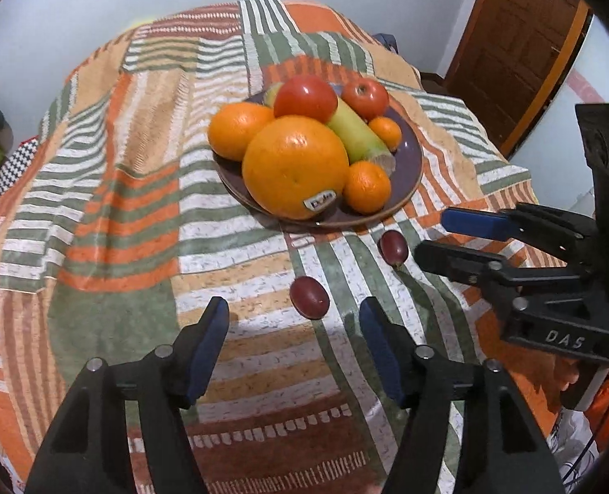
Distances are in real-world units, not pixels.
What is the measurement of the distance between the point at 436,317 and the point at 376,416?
7.6 centimetres

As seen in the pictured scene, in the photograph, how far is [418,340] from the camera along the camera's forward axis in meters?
0.146

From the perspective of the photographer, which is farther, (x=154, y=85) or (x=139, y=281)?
(x=154, y=85)

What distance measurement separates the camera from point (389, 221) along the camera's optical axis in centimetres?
19.0

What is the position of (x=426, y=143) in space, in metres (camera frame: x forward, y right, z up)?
(0.237, 0.133, 0.111)

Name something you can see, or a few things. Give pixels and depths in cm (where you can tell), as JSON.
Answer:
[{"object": "dark purple plate", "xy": [412, 160], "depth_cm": 20.7}, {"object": "large orange", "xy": [294, 167], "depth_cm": 13.5}, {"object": "pale wall", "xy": [86, 19]}, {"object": "dark red grape", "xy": [309, 297], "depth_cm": 14.4}, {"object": "brown wooden door", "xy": [518, 52]}, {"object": "smaller orange", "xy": [238, 131], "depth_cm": 16.2}]

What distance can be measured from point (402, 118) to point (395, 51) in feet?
4.260

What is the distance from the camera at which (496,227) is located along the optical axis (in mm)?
134

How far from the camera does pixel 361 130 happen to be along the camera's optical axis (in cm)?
19.1

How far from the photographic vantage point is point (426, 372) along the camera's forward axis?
6.6 centimetres

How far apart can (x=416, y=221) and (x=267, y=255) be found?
0.120m

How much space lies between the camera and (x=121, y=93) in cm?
21.3

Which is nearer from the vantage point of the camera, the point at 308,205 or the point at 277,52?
the point at 308,205

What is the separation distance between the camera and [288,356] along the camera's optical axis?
0.139m

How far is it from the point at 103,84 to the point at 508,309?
1.612ft

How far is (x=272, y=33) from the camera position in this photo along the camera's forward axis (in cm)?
32.5

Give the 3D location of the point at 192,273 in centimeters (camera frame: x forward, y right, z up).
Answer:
(15.8, -7.4, -1.8)

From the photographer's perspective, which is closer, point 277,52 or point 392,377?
point 392,377
